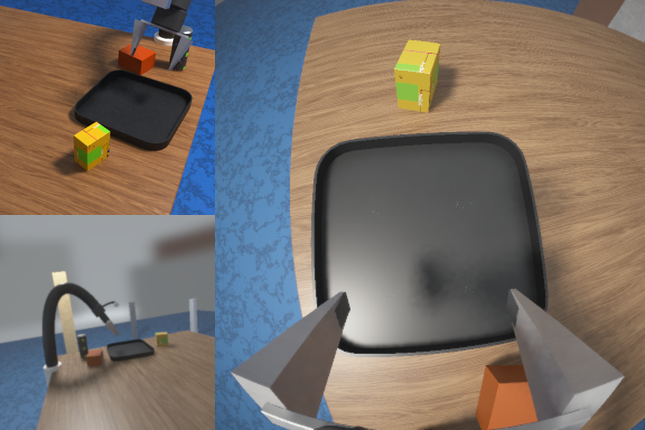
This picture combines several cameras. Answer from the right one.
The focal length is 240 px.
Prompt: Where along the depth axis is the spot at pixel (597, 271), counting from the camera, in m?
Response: Approximately 0.267 m.

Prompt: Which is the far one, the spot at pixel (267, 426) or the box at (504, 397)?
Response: The spot at pixel (267, 426).

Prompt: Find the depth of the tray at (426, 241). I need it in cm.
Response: Approximately 26.7 cm.

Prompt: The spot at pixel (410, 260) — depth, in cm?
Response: Approximately 26.1 cm.

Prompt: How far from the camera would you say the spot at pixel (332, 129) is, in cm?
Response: Approximately 30.3 cm.

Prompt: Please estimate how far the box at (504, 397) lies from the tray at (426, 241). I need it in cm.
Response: Approximately 19.1 cm.

